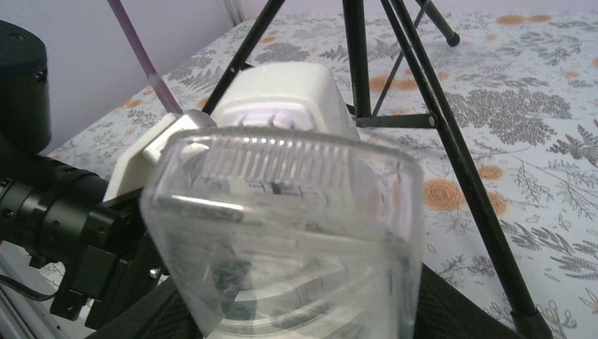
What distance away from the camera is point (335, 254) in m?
0.061

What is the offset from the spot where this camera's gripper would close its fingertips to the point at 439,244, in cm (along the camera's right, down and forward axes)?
(11.8, 2.7, 16.3)

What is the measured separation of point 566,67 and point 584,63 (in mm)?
21

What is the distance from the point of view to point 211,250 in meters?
0.063

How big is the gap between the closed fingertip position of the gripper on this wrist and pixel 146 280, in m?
0.114

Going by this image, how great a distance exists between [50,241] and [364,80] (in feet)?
0.951

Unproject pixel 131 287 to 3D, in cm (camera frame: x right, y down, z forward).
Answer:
(-9.0, 6.1, 16.0)

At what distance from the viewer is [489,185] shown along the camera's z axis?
28.8 centimetres

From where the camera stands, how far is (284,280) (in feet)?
0.213

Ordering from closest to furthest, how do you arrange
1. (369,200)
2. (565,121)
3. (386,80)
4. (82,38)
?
1. (369,200)
2. (565,121)
3. (386,80)
4. (82,38)

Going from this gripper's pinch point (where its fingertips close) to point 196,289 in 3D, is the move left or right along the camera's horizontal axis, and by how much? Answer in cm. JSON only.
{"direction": "left", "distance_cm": 2.5}

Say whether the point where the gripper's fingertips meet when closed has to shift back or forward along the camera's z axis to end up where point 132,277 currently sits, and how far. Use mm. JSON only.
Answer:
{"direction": "forward", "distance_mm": 64}

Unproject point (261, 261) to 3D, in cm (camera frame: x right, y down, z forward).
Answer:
(-0.8, 1.9, 6.3)

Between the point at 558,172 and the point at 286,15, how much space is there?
2.233 feet

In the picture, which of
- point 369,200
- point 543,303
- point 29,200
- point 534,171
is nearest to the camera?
point 369,200

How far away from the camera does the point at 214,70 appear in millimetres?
613

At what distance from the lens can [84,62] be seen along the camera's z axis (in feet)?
1.868

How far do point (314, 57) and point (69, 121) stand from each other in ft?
1.567

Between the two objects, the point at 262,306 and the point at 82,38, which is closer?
the point at 262,306

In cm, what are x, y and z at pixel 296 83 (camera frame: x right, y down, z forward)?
(-0.1, -2.9, 10.0)

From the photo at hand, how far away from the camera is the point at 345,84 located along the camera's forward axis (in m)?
0.471

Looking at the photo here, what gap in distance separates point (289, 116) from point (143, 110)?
21.77 inches

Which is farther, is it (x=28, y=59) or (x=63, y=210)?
(x=63, y=210)

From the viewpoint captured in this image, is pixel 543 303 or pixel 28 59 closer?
pixel 28 59

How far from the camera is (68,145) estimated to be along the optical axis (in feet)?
1.738

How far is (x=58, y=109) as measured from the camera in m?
0.548

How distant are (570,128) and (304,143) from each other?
38.1 cm
